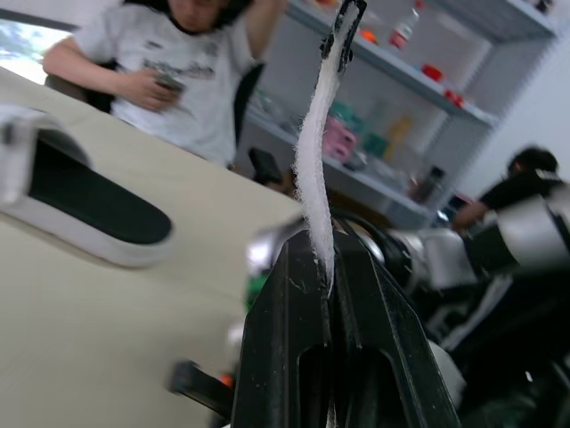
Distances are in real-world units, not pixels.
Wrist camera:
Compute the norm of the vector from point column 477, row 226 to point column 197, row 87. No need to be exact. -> 880 mm
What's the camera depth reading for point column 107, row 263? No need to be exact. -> 267 mm
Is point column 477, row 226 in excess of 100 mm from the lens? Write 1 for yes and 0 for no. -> 1
